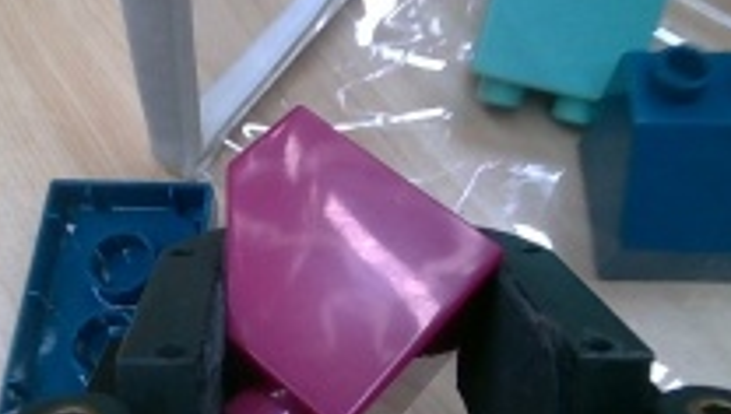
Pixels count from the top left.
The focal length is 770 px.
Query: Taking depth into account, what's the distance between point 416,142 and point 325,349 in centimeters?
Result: 8.6 centimetres.
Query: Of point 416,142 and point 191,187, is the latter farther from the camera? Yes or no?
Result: No.
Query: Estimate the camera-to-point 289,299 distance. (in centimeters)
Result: 8.8 centimetres.
